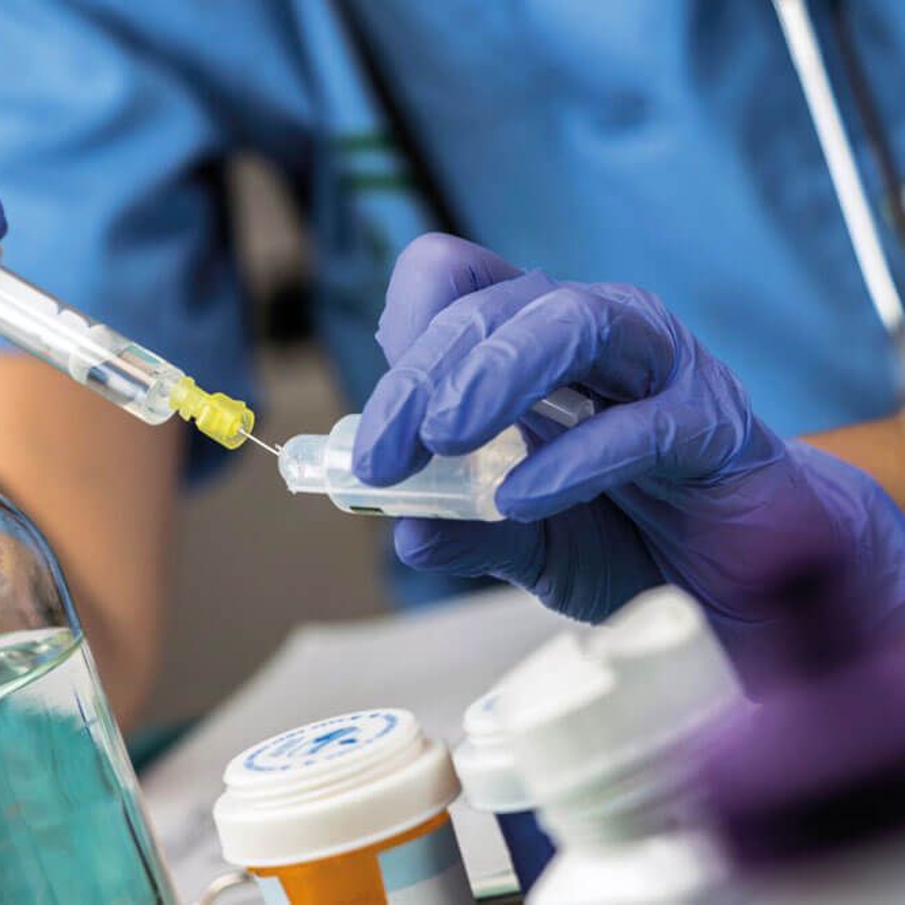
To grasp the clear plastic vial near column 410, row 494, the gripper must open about 2.5 centimetres.
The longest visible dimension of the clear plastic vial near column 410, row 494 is 5.1 centimetres.
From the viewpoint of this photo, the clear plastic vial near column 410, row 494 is 53.0 centimetres away.
